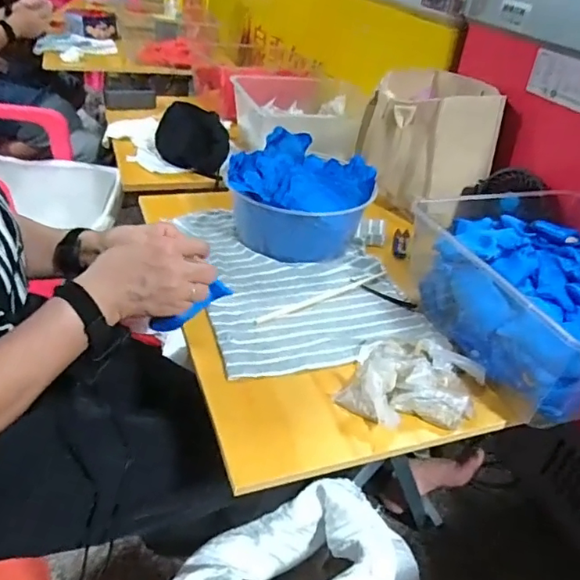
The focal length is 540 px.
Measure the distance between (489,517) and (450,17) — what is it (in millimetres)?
1188

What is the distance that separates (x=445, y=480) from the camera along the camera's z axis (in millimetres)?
1015

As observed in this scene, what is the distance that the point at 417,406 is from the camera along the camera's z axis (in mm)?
585

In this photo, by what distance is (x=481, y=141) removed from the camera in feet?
3.328

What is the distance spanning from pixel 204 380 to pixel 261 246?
0.305m

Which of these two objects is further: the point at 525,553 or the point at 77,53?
the point at 77,53

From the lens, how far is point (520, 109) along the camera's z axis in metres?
1.025

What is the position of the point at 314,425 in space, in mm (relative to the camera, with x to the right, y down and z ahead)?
(26, 141, 559)

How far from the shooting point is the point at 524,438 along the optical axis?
1.265 meters

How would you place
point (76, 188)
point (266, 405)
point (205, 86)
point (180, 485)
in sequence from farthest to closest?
point (205, 86)
point (76, 188)
point (180, 485)
point (266, 405)

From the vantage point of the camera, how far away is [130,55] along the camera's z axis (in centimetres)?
225.5

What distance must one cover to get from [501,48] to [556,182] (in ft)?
1.078

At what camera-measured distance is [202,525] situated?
1012 mm

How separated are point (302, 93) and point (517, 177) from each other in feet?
3.080

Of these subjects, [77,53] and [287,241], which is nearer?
[287,241]

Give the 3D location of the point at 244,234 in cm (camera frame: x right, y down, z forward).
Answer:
(-7.2, -8.8, 84.7)

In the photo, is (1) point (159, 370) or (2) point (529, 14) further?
(2) point (529, 14)

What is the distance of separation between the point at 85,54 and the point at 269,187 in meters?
1.707

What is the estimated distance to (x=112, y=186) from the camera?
152.1 centimetres

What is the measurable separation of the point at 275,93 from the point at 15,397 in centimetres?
135.9

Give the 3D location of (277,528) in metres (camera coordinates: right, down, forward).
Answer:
(-0.016, 0.322, 0.729)

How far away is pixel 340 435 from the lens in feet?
1.819

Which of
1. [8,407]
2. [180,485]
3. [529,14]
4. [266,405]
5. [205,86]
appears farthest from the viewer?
[205,86]
